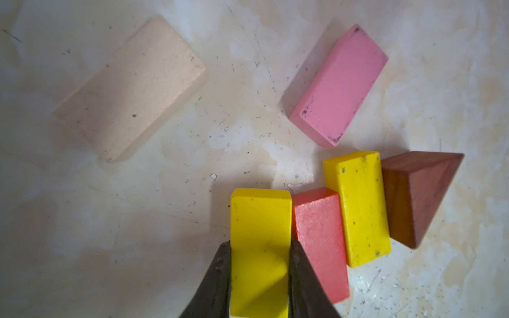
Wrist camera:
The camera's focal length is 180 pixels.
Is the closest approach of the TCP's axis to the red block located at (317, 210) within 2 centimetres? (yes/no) No.
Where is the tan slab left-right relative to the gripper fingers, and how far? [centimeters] Left: 5.8 centimetres.
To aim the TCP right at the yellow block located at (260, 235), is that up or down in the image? Up.
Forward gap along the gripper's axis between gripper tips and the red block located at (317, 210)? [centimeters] Around 1.2 centimetres.
